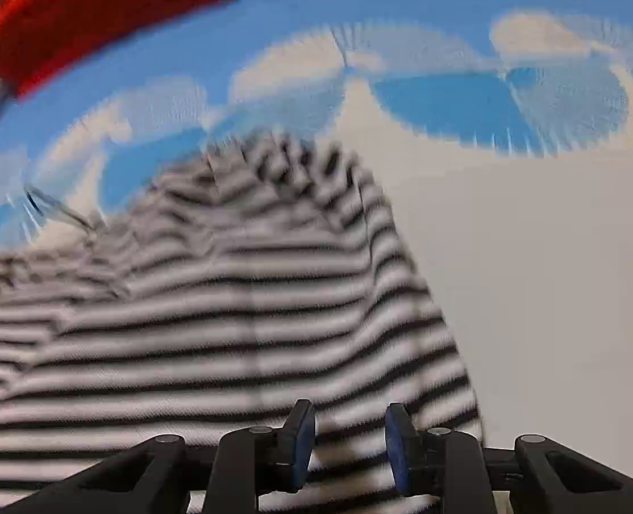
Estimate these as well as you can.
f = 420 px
**Question:** Okay, the spot at (604, 378) versus the spot at (420, 30): which one's closer to the camera?
**Answer:** spot at (604, 378)

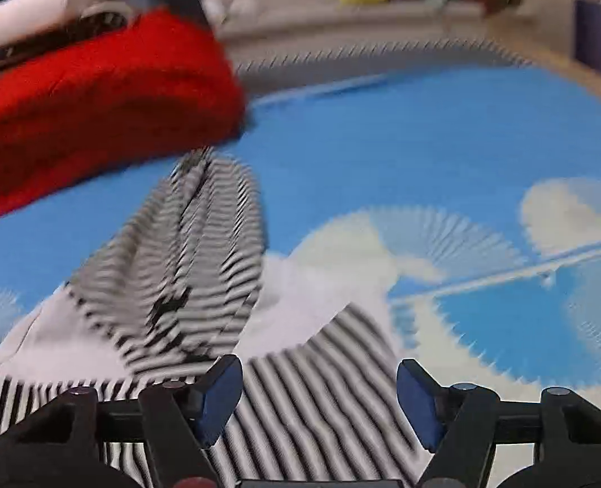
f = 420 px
**Question:** Okay, the spot at (528, 5) versus the spot at (89, 138): which one's closer to the camera?
**Answer:** spot at (89, 138)

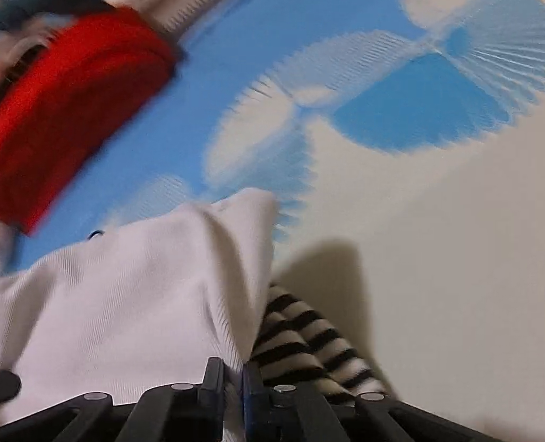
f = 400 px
**Question:** Okay, the spot at (431, 259) versus the spot at (397, 86): which one's closer to the camera?
**Answer:** spot at (431, 259)

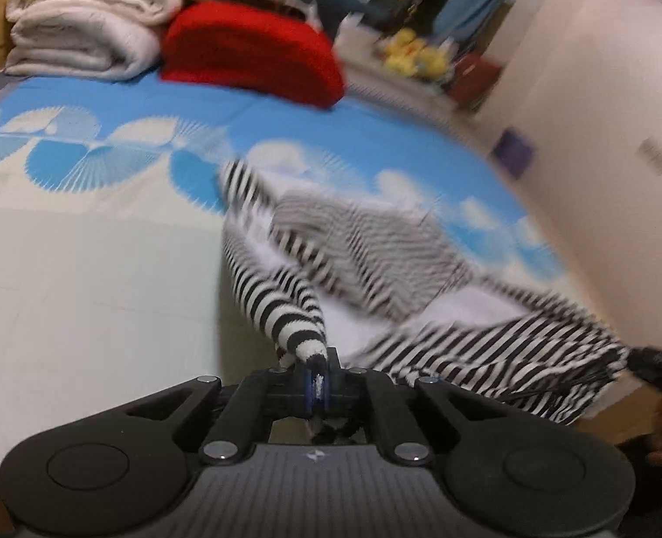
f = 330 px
**Question:** Okay, the spot at (266, 114) versus the spot at (573, 181): which one's closer to the camera?
**Answer:** spot at (266, 114)

